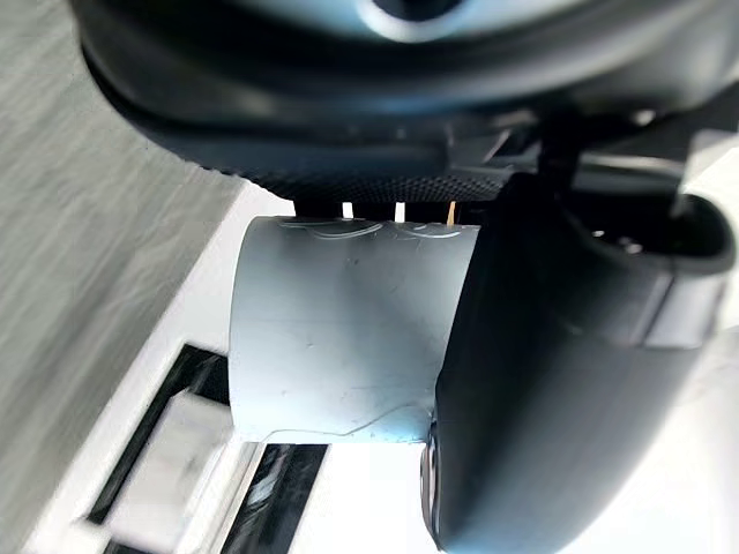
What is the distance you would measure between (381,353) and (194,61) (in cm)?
6.3

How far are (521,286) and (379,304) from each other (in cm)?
4.2

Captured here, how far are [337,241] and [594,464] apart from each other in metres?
0.07

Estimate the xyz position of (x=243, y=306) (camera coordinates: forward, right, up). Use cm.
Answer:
(8.3, -3.5, -0.3)

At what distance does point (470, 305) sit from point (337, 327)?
3.6 cm

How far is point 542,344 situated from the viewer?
0.148ft

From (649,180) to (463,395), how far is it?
4.2cm

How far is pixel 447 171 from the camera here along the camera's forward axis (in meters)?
0.06

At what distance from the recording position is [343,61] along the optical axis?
0.133ft

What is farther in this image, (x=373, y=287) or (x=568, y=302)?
(x=373, y=287)

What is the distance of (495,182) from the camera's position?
63 millimetres

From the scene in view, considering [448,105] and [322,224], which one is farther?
[322,224]

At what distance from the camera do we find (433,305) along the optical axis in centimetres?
8.5

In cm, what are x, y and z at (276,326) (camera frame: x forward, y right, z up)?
(8.3, -2.6, -0.8)

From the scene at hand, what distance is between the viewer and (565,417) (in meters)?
0.05

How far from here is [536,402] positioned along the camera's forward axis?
4.9cm

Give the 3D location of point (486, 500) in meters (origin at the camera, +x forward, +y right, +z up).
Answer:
(0.061, 0.018, -0.036)

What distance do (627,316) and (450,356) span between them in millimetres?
34

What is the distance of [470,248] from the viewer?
0.09m

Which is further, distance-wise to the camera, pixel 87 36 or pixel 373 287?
pixel 373 287

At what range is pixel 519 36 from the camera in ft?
0.12
